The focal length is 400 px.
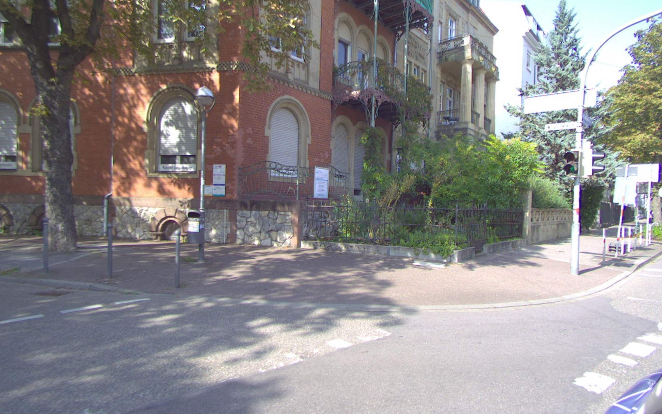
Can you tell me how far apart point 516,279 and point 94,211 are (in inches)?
488

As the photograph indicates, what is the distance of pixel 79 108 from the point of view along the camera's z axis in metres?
12.7

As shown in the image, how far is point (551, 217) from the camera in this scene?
1796 cm

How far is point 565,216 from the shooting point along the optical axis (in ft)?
65.7

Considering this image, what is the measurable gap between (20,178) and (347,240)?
11231mm

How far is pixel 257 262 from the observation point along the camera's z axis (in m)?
8.75

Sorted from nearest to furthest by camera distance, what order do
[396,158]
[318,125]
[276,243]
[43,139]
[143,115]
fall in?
1. [43,139]
2. [276,243]
3. [143,115]
4. [318,125]
5. [396,158]

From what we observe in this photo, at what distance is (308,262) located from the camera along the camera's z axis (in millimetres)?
8992

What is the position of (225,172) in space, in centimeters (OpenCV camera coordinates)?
(-322, -101, 1182)

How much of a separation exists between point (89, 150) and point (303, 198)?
7265mm

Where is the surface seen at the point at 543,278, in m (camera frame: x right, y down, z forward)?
(4.47, 1.45, 8.60)

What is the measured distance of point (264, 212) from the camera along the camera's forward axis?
11433 mm

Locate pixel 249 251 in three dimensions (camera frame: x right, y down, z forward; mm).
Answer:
(-2134, 1115, 10186)

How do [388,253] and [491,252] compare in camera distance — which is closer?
[388,253]

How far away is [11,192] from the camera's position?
12.7m

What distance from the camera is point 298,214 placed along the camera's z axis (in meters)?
11.2

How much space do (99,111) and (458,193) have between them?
12.7m

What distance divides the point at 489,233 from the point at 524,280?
5.07 meters

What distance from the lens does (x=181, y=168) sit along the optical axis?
12302 millimetres

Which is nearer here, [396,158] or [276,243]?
[276,243]

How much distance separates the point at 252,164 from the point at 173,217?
298cm

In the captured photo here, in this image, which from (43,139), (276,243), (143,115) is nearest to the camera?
(43,139)

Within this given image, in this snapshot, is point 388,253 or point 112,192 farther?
point 112,192
